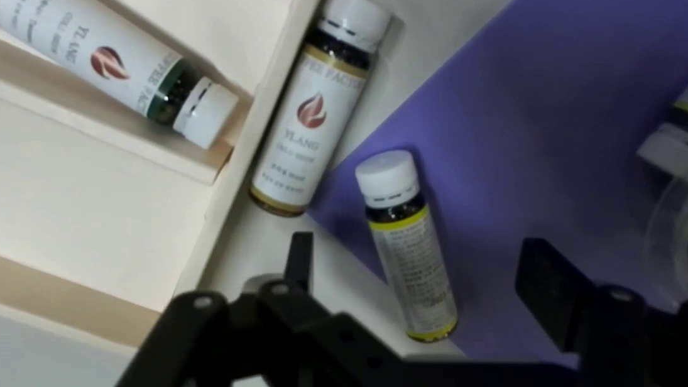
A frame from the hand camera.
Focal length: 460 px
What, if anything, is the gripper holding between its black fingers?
The gripper does not appear to be holding anything.
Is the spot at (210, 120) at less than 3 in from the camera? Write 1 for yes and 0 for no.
0
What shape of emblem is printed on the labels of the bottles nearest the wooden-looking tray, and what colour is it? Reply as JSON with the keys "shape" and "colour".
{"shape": "flame or leaf", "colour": "reddish-brown"}
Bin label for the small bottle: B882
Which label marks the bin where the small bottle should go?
The small bottle should go in the bin labelled B882.
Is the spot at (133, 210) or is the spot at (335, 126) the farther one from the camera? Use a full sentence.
Of the spot at (133, 210) and the spot at (335, 126), the more distant from the viewpoint is the spot at (133, 210).
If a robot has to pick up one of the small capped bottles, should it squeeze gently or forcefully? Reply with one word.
Gently
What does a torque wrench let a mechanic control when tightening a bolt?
It lets the mechanic control how much turning force is applied to the bolt.
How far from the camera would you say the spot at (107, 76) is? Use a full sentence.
The camera sees the spot at (107, 76) at a depth of 5.6 in.
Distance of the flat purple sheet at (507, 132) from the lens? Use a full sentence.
Relative to the camera, the flat purple sheet at (507, 132) sits at a depth of 7.0 in.
